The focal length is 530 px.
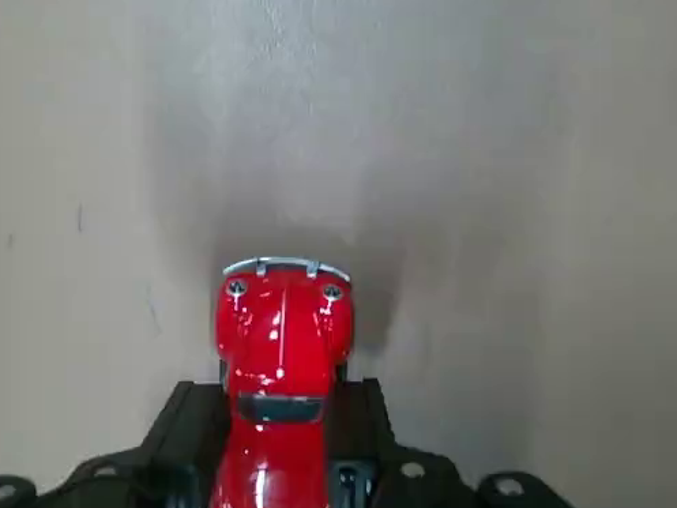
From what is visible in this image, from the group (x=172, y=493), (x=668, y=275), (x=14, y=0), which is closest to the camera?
(x=172, y=493)

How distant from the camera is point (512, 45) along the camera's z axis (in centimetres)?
17.7

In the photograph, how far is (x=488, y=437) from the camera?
20.3 cm

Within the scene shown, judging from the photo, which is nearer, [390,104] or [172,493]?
[172,493]

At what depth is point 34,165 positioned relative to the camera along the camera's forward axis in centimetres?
18.2

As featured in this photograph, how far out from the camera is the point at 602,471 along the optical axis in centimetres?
20.6

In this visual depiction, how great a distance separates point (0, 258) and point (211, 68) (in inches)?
4.15

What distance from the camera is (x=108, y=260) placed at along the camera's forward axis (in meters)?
0.189

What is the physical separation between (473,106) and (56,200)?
15.1 cm

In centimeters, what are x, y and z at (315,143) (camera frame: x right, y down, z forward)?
(-0.8, -3.8, 18.2)

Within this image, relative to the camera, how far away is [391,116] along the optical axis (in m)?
0.181

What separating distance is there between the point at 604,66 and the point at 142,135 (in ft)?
0.523

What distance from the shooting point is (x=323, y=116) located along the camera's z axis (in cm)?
18.0

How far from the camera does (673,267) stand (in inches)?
7.55

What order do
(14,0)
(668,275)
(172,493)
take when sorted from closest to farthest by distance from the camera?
1. (172,493)
2. (14,0)
3. (668,275)

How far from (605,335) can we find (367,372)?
0.287ft

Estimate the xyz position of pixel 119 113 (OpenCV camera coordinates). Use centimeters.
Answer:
(-7.7, -4.9, 17.9)

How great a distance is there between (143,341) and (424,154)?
123mm

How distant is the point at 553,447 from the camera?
20.4cm

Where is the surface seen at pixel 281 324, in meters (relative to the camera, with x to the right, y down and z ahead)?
(-0.016, 0.019, 0.144)

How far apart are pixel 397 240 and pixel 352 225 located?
1.7 cm

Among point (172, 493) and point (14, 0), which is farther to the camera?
point (14, 0)
